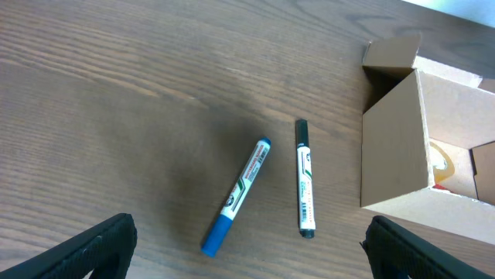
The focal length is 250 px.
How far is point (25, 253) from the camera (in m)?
0.218
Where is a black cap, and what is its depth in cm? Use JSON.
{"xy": [302, 123], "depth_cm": 31.8}
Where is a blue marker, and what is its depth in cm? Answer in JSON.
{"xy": [222, 225], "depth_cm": 24.7}
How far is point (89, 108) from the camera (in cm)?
28.5
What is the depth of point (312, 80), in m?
0.367
